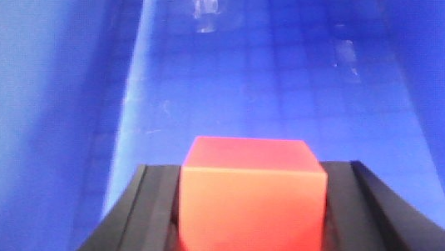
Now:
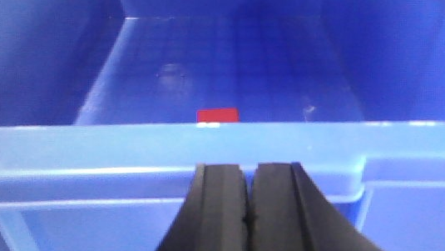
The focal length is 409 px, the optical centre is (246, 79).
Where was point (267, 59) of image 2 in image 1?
[304, 21]
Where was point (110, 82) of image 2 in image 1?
[146, 63]
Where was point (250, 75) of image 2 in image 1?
[288, 45]
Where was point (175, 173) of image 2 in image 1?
out of view
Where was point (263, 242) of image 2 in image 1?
on the gripper
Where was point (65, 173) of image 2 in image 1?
out of view
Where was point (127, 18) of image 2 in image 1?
out of view
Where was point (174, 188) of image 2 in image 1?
out of view
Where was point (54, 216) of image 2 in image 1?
out of view
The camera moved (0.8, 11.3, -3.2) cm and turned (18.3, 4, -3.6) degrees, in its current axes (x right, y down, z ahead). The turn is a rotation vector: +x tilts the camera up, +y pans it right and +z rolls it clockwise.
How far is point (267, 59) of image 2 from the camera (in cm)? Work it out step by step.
Same point in image 1: (304, 21)
Lens distortion: small
Without the rotation = (304, 21) rotated by (-18.3, -4, 3.6) degrees = (275, 156)
Parallax in y = 156 − 59 = 97 px
Pixels from centre = 156 − 79 = 77 px
Depth = (focal length × move down − pixels from centre × move ahead) ÷ parallax = (409 × 11.3 − 77 × (-3.2)) ÷ 97 = (4621.7 − (-246.4)) ÷ 97 = 4868.1 ÷ 97 = 50.2 cm
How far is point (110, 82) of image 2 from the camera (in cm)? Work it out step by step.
Same point in image 1: (146, 63)
Lens distortion: small
Without the rotation = (146, 63) rotated by (-18.3, -4, 3.6) degrees = (108, 190)
Parallax in y = 190 − 82 = 108 px
Pixels from centre = 190 − 79 = 111 px
Depth = (focal length × move down − pixels from centre × move ahead) ÷ parallax = (409 × 11.3 − 111 × (-3.2)) ÷ 108 = (4621.7 − (-355.2)) ÷ 108 = 4976.9 ÷ 108 = 46.1 cm
